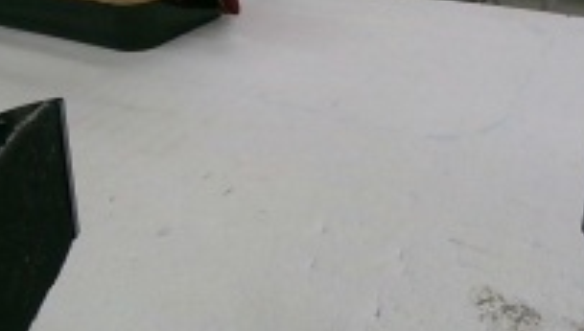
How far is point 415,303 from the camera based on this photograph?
0.191 m

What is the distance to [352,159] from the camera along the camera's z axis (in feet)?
0.860

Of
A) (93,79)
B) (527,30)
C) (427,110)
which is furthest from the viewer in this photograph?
(527,30)

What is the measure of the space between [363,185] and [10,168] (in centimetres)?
18.0

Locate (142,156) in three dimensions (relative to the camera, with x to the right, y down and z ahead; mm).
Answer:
(-64, -4, 267)

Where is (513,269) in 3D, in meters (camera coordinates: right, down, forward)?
(0.069, 0.032, 0.202)

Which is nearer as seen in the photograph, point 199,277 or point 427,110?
point 199,277

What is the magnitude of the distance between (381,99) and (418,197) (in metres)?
0.086

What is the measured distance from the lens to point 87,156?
26.8cm

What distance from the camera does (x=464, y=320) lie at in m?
0.185

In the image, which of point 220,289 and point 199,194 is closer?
point 220,289

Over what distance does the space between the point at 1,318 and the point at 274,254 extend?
139 mm

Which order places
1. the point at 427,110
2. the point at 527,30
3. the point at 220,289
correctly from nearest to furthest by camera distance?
the point at 220,289 < the point at 427,110 < the point at 527,30

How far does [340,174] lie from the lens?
252mm

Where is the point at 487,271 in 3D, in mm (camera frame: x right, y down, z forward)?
(61, 33, 202)

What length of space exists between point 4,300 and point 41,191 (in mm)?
17

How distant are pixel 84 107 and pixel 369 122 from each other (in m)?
0.141

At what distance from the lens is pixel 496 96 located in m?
0.309

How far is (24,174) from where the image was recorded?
82mm

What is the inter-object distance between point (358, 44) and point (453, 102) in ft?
0.298

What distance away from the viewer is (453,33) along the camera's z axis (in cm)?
38.9

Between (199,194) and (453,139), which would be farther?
(453,139)

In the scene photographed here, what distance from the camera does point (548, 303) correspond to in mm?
189
